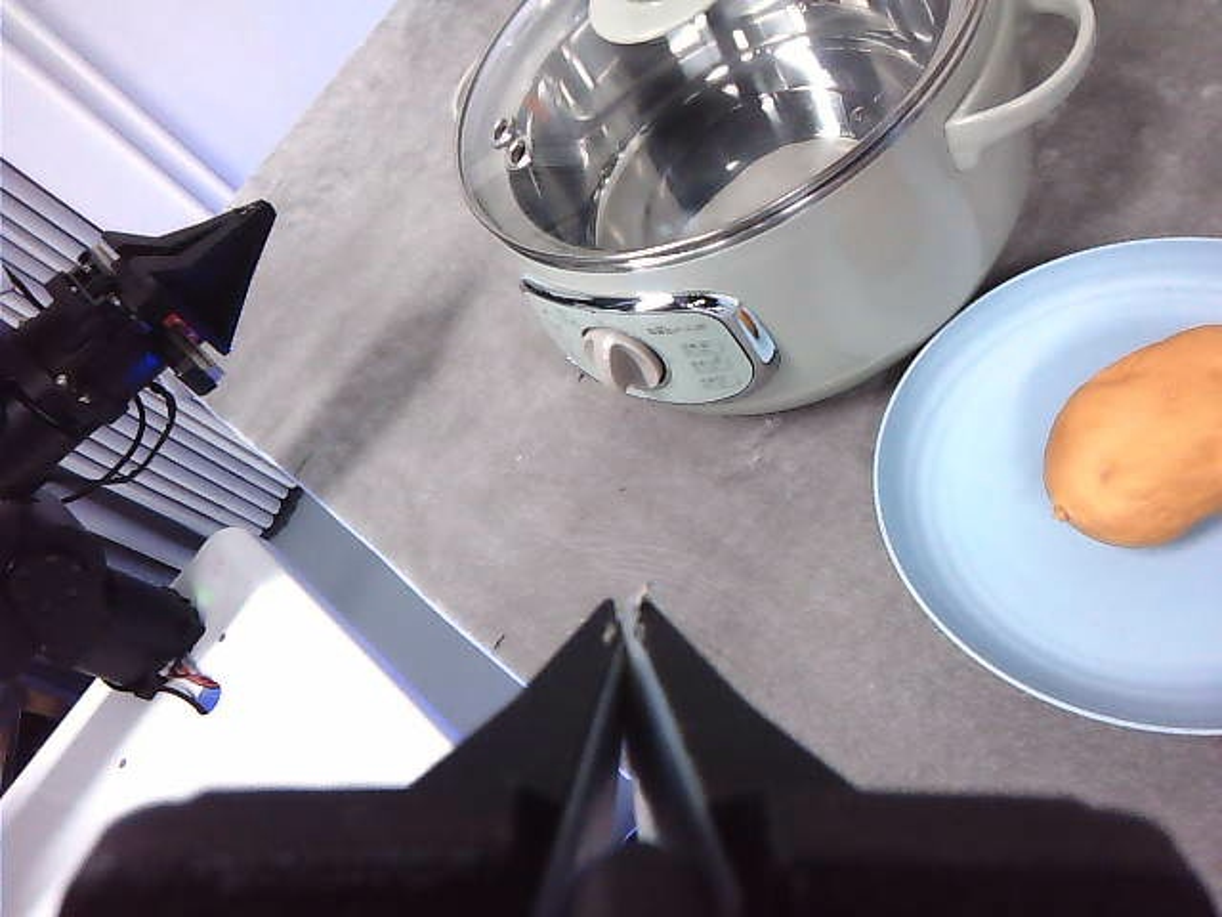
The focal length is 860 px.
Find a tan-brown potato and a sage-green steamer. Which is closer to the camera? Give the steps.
Tan-brown potato: at (1142, 438), depth ~ 29.2 cm
Sage-green steamer: at (841, 287), depth ~ 33.9 cm
Depths: 29.2 < 33.9
Closer: tan-brown potato
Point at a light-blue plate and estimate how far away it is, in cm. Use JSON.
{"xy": [974, 535], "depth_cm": 35.4}
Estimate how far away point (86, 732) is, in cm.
55.0
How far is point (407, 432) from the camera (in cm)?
54.5
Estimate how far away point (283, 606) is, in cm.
52.1
